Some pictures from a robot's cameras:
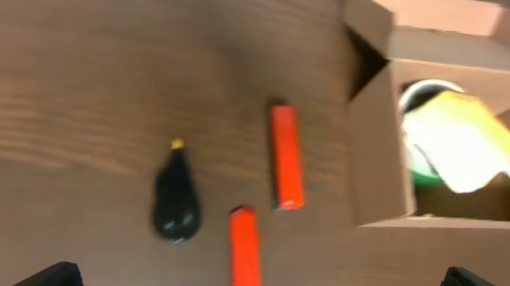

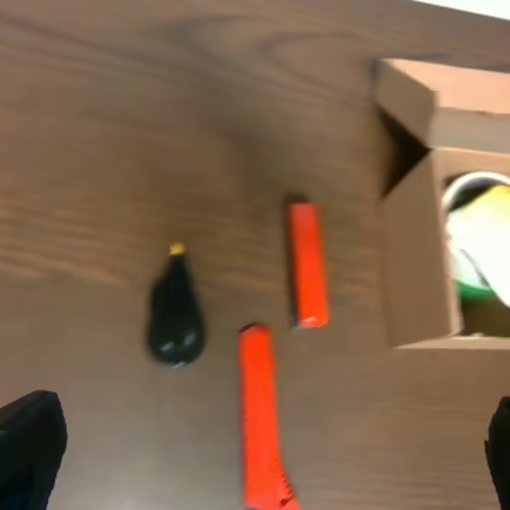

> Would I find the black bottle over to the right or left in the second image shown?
left
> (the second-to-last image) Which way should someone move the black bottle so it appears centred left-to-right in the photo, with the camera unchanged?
right
